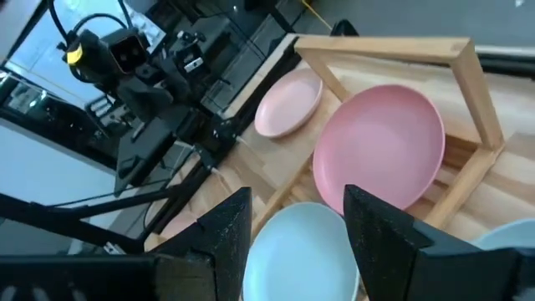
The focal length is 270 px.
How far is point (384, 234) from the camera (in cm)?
7.3
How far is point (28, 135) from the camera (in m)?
2.847
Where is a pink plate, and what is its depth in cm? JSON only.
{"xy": [379, 150], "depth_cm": 38.0}
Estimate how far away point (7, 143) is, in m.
2.750
